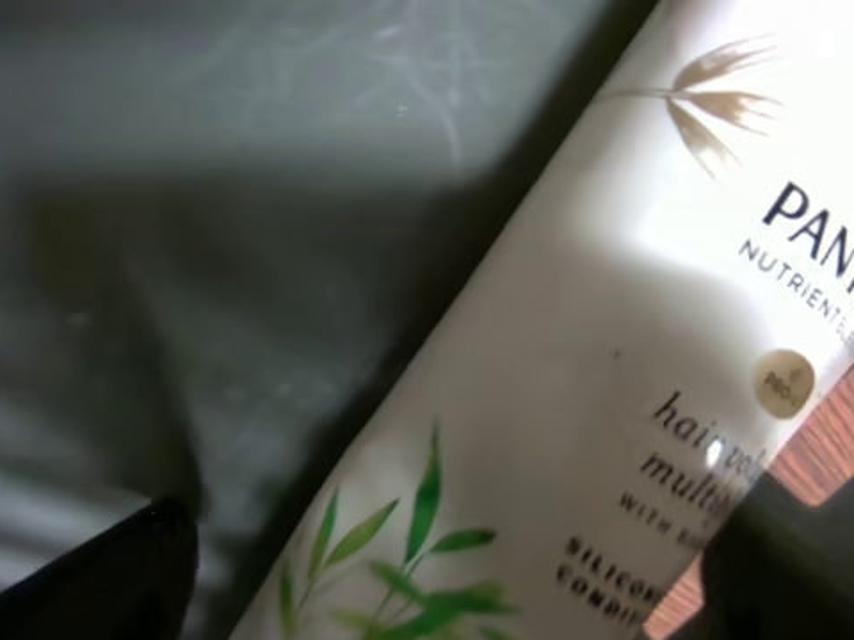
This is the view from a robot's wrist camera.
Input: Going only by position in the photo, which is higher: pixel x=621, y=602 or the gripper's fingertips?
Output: The gripper's fingertips.
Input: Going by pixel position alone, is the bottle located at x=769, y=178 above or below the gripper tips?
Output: Above.
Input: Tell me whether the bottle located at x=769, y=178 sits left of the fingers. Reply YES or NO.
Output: NO.
